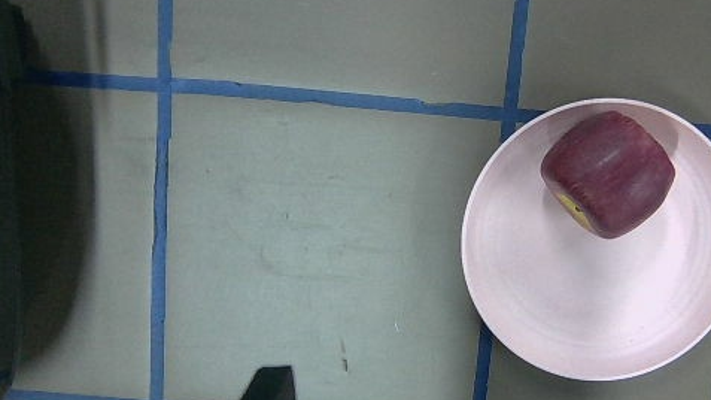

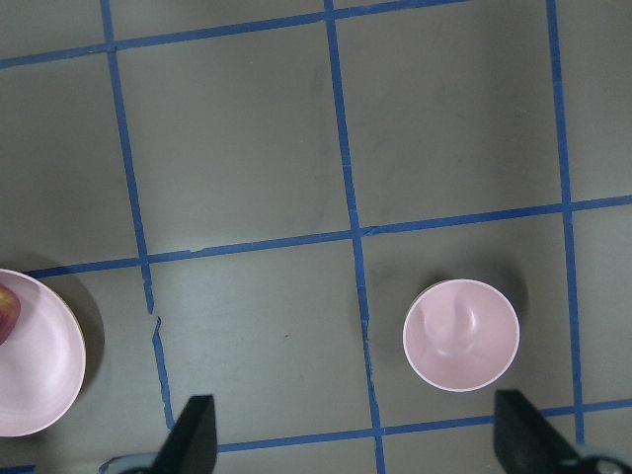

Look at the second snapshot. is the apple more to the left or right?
Left.
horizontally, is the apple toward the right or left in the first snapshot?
Right.
